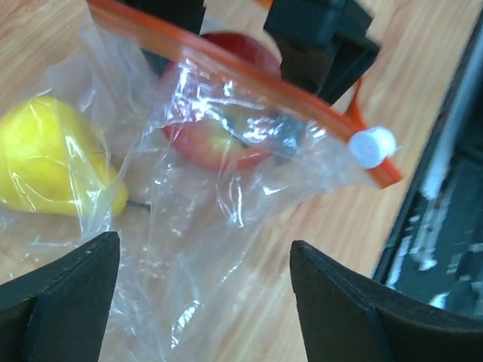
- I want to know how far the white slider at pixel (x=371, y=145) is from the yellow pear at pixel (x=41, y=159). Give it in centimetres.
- About 16.9cm
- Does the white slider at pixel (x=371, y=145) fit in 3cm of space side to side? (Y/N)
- Y
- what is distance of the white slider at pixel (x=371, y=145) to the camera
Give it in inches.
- About 5.5in
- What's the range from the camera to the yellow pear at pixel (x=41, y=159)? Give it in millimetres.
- About 202mm
